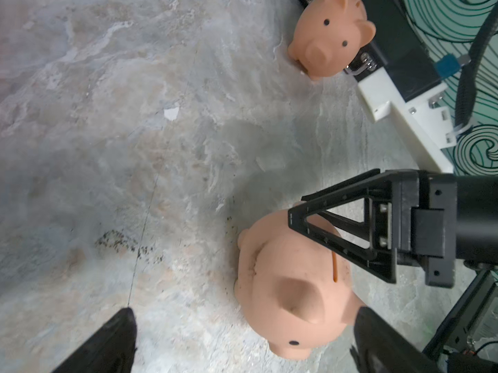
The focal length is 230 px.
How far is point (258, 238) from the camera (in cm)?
21.1
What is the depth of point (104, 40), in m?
0.253
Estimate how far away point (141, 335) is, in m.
0.199
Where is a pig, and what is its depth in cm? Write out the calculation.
Pixel: (336, 29)
Edge pixels: (305, 8), (354, 57)
Span in pixels = sqrt((354 - 305)^2 + (57 - 8)^2) = 69 px
True span: about 9.9 cm
Depth = focal length * true span / span in pixels = 230 * 9.9 / 69 = 33.0 cm
